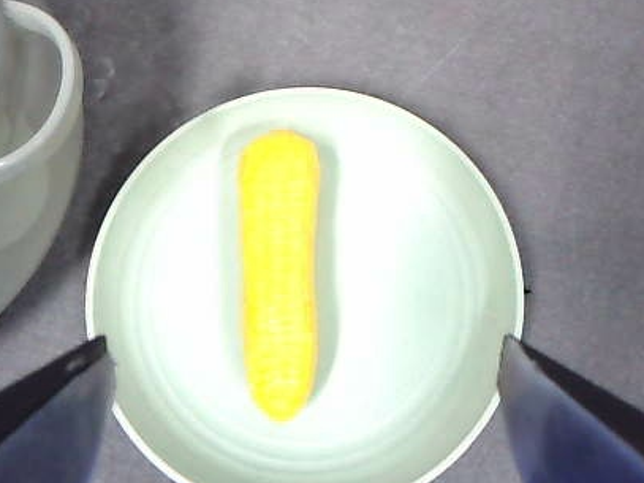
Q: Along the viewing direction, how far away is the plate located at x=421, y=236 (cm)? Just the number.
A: 35.4
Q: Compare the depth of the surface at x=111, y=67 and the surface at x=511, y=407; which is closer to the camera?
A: surface at x=511, y=407
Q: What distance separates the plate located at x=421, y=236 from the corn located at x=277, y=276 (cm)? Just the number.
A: 8.1
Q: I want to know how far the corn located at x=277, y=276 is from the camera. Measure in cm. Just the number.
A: 31.7
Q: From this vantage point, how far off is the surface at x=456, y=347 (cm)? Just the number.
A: 34.1
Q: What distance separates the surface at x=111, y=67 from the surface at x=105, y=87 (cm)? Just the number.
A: 1.3
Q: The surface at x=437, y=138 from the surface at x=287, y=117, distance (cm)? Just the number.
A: 7.6
